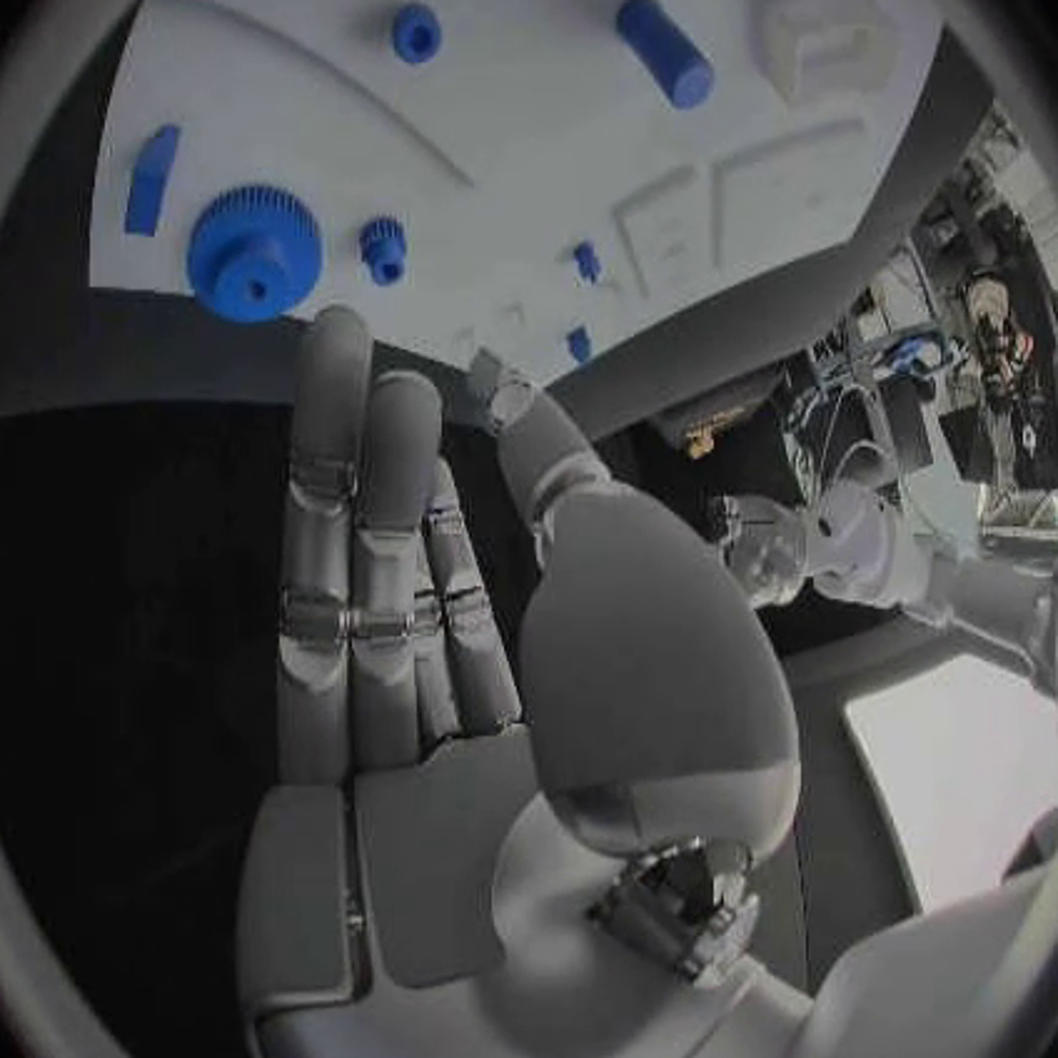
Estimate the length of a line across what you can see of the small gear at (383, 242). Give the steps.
Actual size: about 2.6 cm
Edges: (383, 218), (383, 285)
Apparent size = 285 - 218 = 67 px
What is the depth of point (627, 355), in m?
0.370
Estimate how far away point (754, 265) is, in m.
0.220
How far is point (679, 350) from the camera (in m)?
0.393
